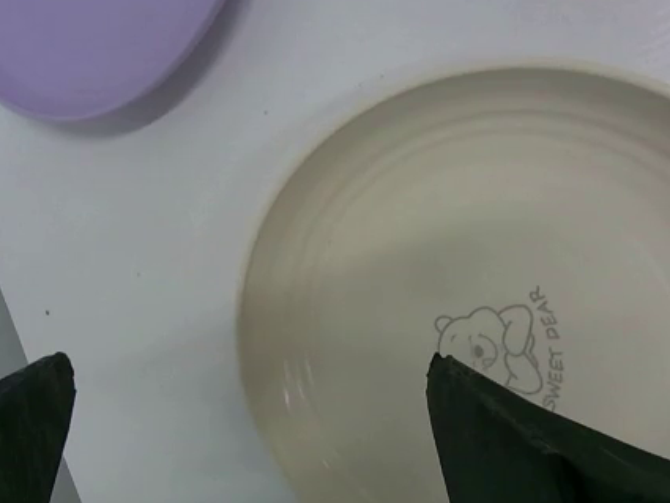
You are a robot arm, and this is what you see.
Input: Of point (554, 178) and point (0, 308), which one is farther from the camera?
Output: point (0, 308)
Input: Looking at this photo, what's the depth of the cream plate at (522, 341) in cm?
Output: around 22.7 cm
Input: I'd like the distance from the camera to point (240, 141). Use cm.
Output: around 26.0 cm
Input: Any idea how far point (554, 178) is from the cream plate at (522, 341) in cm?
Output: around 5.8 cm
Input: Given point (598, 231) and point (268, 126), return the one farther from the camera.
Output: point (268, 126)
